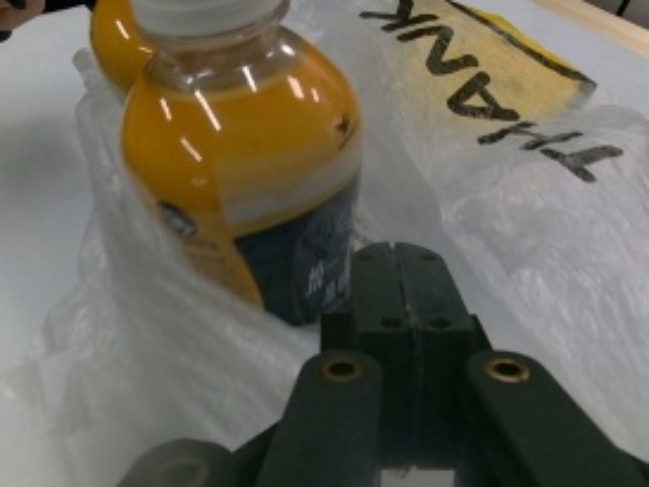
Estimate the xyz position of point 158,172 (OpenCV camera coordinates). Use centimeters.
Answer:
(-3.6, -1.5, 11.3)

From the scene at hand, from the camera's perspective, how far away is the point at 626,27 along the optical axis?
0.405 meters

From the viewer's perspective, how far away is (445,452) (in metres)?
0.077

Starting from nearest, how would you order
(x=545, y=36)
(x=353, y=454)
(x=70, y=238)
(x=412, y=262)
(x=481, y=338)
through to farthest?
(x=353, y=454), (x=481, y=338), (x=412, y=262), (x=70, y=238), (x=545, y=36)

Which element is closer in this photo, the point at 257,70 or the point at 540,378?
the point at 540,378

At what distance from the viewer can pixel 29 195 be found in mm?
314

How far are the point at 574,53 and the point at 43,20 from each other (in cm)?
44.8

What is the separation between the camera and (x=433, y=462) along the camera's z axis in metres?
0.078

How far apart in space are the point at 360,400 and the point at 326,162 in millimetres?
64

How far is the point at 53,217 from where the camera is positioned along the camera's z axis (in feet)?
0.983

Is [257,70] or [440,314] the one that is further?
[257,70]

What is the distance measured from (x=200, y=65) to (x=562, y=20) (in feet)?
1.236

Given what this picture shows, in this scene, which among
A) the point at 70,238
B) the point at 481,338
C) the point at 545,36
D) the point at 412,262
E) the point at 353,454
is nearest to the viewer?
the point at 353,454

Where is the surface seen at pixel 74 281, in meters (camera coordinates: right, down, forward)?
(-0.126, 0.019, 0.266)

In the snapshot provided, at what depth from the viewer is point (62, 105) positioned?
37.6cm

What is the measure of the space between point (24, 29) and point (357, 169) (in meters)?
0.473

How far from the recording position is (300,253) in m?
0.118

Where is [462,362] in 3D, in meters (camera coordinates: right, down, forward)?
(0.021, 0.018, 0.078)

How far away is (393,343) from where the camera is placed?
7.9 cm

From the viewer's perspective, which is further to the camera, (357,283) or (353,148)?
(353,148)

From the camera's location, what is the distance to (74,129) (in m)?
0.355

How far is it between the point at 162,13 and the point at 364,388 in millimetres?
79

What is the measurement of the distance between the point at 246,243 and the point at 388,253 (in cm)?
3.4
